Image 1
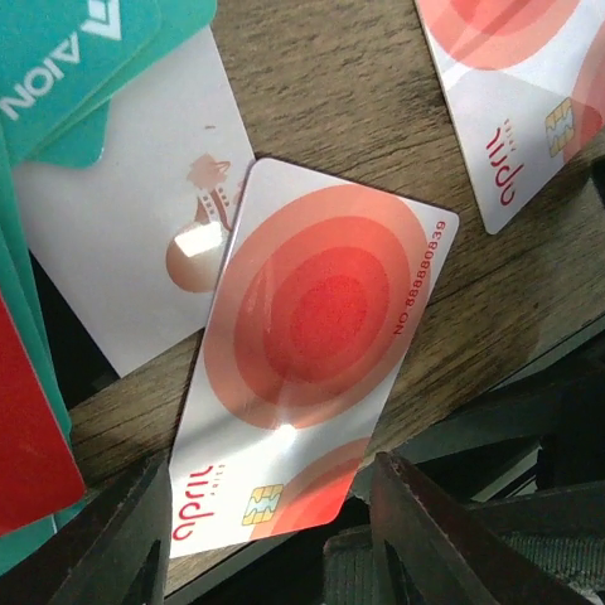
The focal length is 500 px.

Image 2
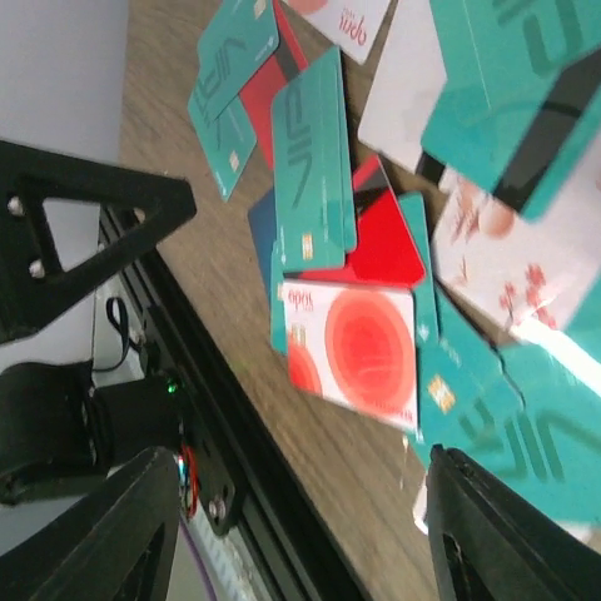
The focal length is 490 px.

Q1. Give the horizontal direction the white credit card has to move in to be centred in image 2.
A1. Left.

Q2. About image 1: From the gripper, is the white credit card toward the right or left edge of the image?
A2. Right.

